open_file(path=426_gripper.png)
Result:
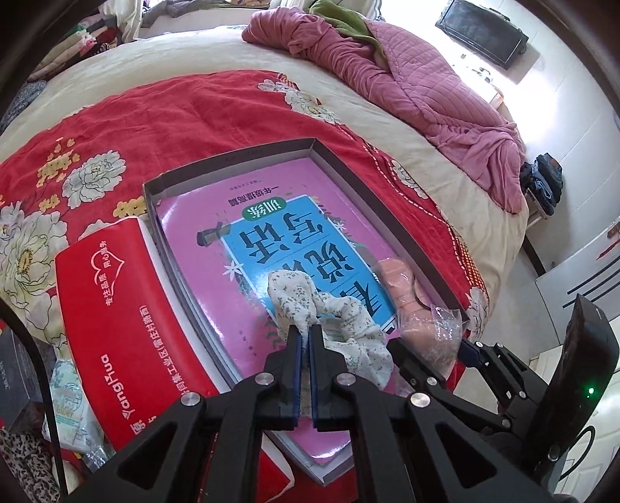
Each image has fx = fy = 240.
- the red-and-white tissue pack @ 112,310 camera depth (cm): 9
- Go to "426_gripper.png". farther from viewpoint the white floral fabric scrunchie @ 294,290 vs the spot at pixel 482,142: spot at pixel 482,142
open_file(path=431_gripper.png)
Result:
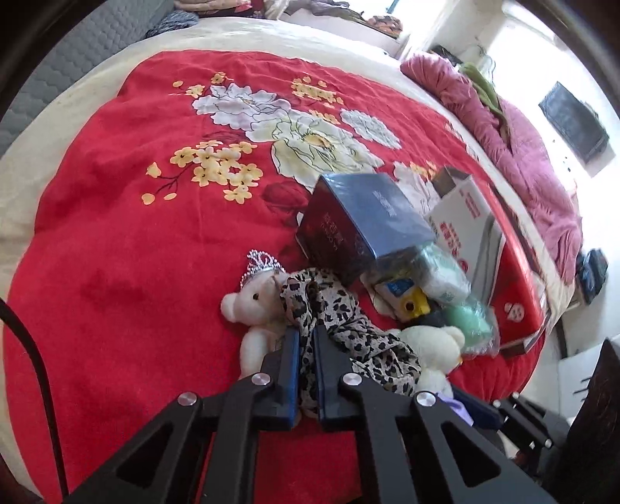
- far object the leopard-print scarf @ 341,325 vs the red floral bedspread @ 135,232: red floral bedspread
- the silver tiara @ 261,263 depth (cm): 16
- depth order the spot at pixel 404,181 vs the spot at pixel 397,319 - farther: spot at pixel 404,181
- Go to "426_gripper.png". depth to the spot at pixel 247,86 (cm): 37
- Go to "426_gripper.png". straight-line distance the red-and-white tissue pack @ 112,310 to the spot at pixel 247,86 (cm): 49
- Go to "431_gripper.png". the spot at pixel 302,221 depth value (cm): 19
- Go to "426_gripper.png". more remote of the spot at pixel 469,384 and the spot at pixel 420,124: spot at pixel 469,384
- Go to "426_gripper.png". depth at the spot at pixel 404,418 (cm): 6
